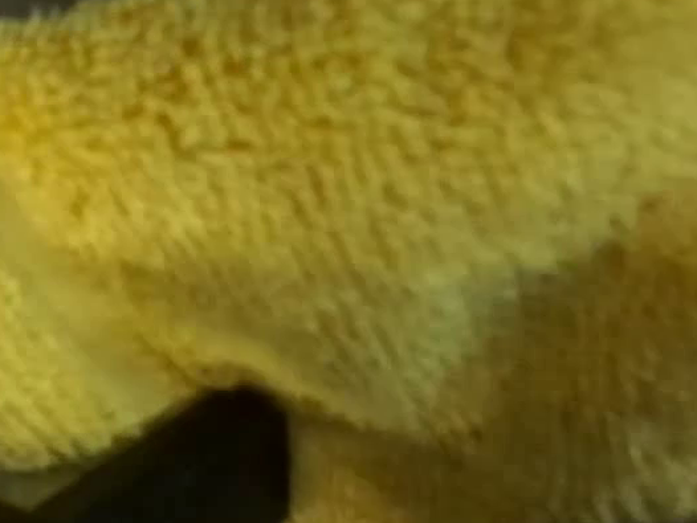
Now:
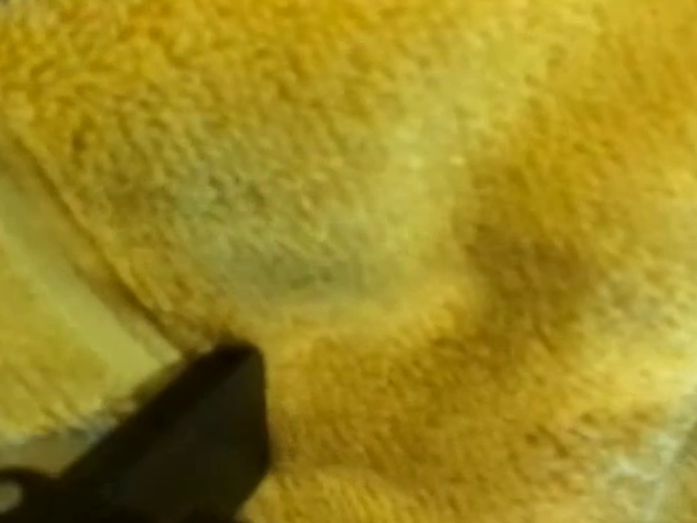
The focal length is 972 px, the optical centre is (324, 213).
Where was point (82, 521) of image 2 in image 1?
on the gripper
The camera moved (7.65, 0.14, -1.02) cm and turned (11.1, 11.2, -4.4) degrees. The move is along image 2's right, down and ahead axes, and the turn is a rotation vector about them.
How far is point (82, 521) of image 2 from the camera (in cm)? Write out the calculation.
Same point in image 1: it moves with the camera, so can't triangulate
Depth by eye ~ 9.7 cm
